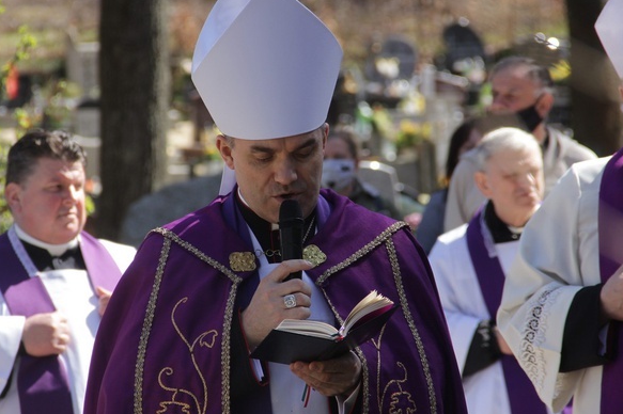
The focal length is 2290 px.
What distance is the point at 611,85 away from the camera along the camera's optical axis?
56.0 ft

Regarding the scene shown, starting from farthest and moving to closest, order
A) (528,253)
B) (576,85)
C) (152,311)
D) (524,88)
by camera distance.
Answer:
1. (576,85)
2. (524,88)
3. (528,253)
4. (152,311)

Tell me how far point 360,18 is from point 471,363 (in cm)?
5369

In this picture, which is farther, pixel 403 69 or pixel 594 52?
pixel 403 69

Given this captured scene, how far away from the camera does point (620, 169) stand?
7349 mm

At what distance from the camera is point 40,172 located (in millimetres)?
9133

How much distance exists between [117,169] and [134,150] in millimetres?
237

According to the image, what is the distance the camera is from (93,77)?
4424 cm

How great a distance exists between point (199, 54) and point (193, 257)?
0.60m

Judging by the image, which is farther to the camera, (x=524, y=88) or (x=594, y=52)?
(x=594, y=52)

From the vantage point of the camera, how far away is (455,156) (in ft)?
39.9

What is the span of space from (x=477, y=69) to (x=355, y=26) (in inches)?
714

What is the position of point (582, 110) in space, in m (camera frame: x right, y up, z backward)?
(2.03, 0.72, -17.13)

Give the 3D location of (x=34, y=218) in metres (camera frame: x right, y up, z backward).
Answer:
(-1.12, -0.05, -9.24)

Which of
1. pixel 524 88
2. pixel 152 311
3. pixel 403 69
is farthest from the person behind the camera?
pixel 403 69

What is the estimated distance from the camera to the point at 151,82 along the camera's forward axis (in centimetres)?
1874

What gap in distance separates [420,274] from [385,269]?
0.13 meters

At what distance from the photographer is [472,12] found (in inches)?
2264

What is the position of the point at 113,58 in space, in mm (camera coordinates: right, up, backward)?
(-1614, 1217, -18670)

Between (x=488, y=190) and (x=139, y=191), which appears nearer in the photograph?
(x=488, y=190)

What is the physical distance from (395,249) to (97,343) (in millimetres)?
903

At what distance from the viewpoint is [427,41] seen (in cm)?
5905

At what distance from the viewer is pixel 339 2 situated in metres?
64.1
